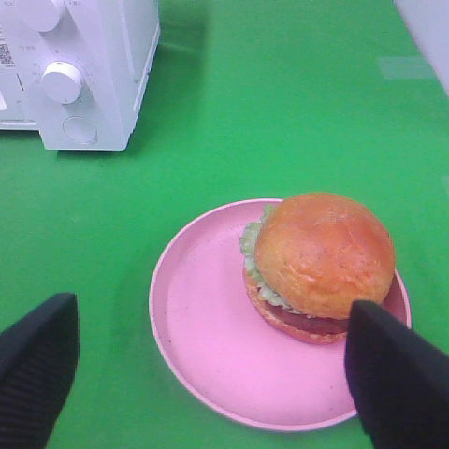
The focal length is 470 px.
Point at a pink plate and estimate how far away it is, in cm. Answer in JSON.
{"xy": [198, 318], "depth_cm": 38.5}
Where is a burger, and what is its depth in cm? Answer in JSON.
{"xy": [322, 265], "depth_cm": 31.7}
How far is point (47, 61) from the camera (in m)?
0.437
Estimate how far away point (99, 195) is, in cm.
49.2
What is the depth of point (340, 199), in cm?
34.8
